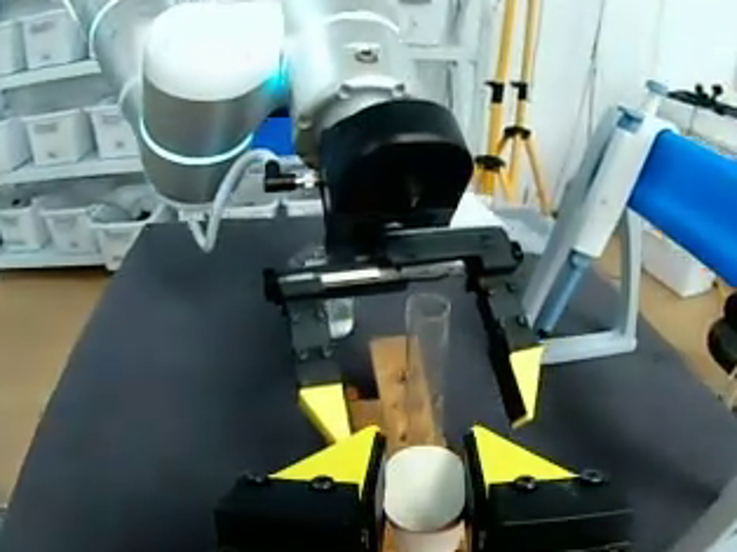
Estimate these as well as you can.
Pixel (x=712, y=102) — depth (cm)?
182.1 centimeters
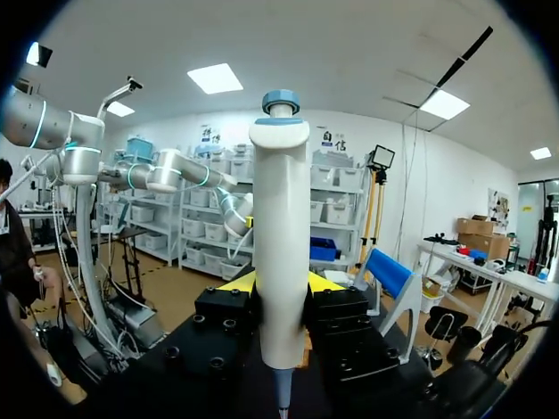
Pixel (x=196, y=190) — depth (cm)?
237.9 centimeters
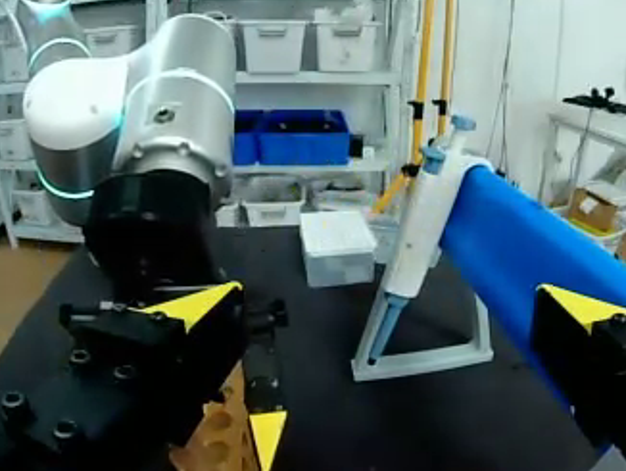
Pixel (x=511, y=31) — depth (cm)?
210.5 centimeters
